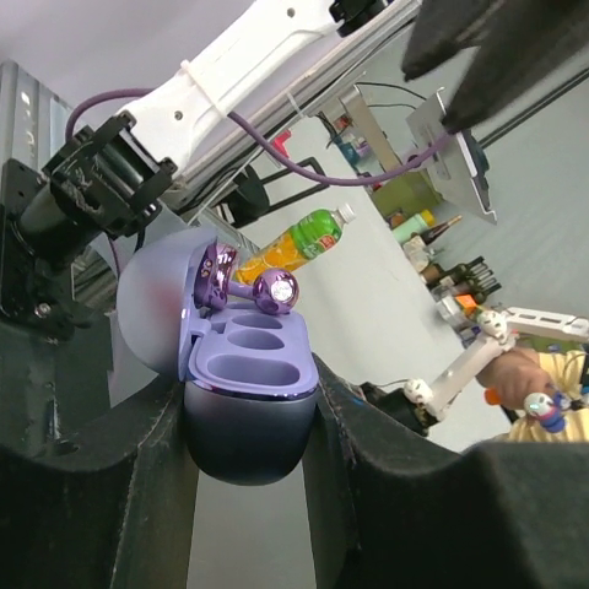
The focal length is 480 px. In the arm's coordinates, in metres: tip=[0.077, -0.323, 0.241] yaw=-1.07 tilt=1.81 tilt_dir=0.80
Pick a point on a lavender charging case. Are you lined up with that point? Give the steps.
Lavender charging case: pixel (244, 362)
Going straight down, the gripper lands: left of the image
Gap right in the image ≈ -0.021 m (as if seen from straight overhead; perspective puts the point's pixel right of the landing spot)
Gap up in the image ≈ -0.041 m
Image right, in the arm's axes = (cos(yaw), sin(yaw)) = (cos(-1.07), sin(-1.07)) = (0.480, -0.877)
Image up, in the arm's axes = (-sin(yaw), cos(yaw)) = (0.877, 0.480)
Move = gap right × image right + gap up × image up = -0.021 × (0.480, -0.877) + (-0.041) × (0.877, 0.480) = (-0.046, -0.001) m
New position = tip + move = (0.077, -0.323) + (-0.046, -0.001) = (0.031, -0.324) m
Distance to move = √((-0.046)² + (-0.001)²) = 0.046 m
Lined up (within 0.02 m)? 0.046 ≥ 0.02, so no
